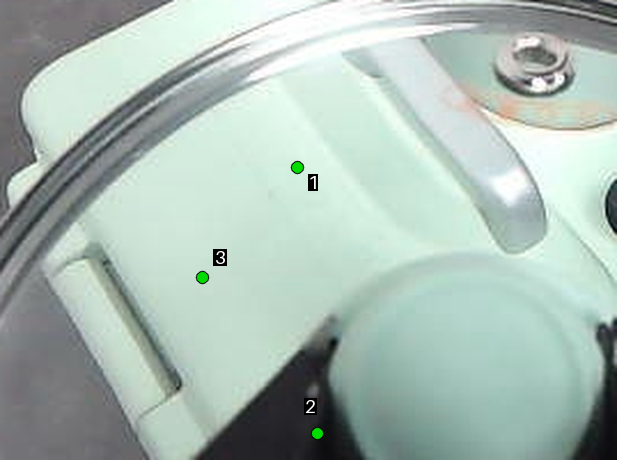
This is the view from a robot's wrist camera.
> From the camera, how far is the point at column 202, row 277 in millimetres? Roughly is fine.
441 mm
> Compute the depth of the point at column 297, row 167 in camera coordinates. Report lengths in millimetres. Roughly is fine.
457 mm
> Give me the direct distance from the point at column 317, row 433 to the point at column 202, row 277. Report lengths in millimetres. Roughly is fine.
338 mm
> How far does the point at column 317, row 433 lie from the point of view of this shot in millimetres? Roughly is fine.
105 mm
